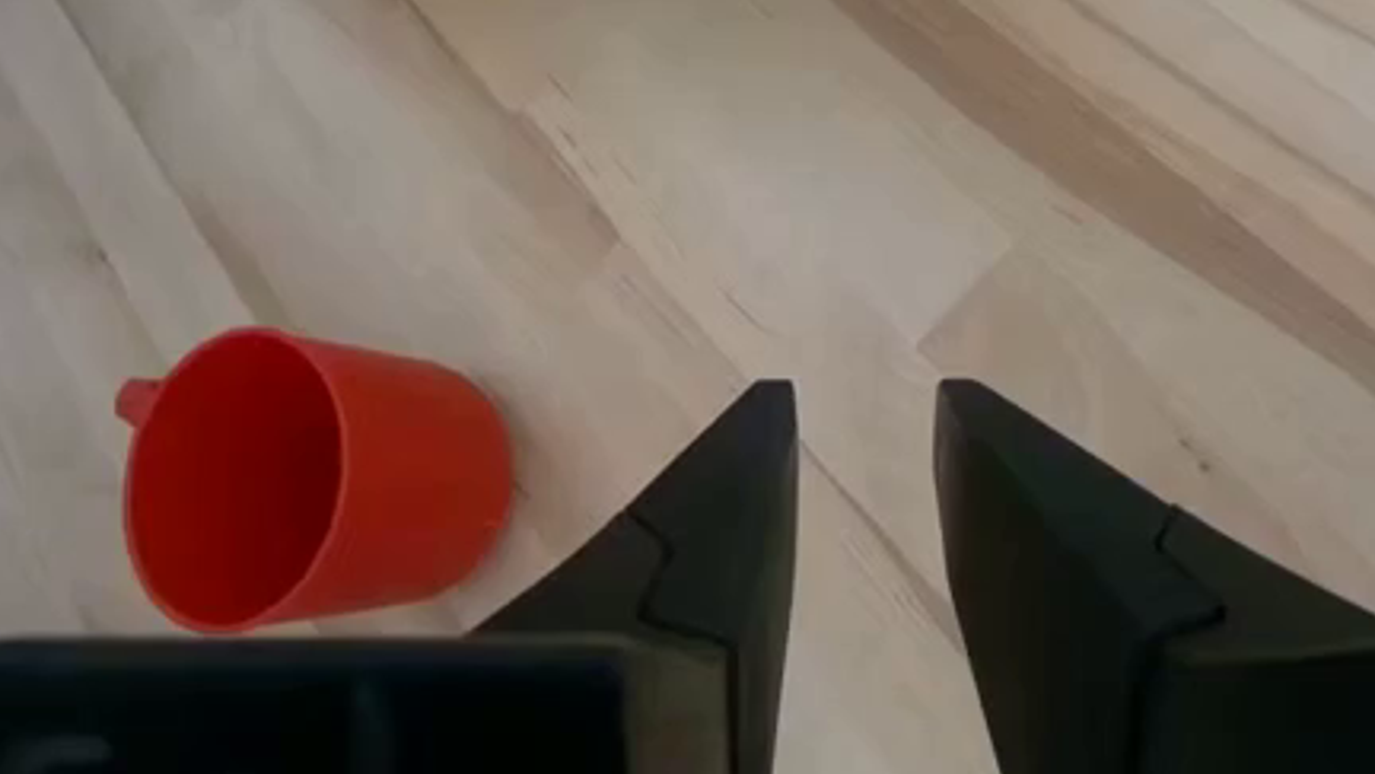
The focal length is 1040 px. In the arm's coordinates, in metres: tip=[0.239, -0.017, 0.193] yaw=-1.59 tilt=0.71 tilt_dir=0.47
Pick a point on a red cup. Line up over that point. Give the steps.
Red cup: at (297, 473)
Going straight down, the gripper lands at: (1088, 476)
Offset right in the image ~ -0.259 m
Offset up in the image ~ 0.002 m
Image right, in the arm's axes = (cos(yaw), sin(yaw)) = (cos(-1.59), sin(-1.59)) = (-0.019, -1.000)
Image up, in the arm's axes = (-sin(yaw), cos(yaw)) = (1.000, -0.019)
Move = offset right * image right + offset up * image up = -0.259 * (-0.019, -1.000) + 0.002 * (1.000, -0.019) = (0.007, 0.259) m
New position = tip + move = (0.239, -0.017) + (0.007, 0.259) = (0.246, 0.242) m
Distance to move = sqrt(0.007**2 + 0.259**2) = 0.259 m
Lined up before moving (within 0.02 m)? 0.259 >= 0.02, so no
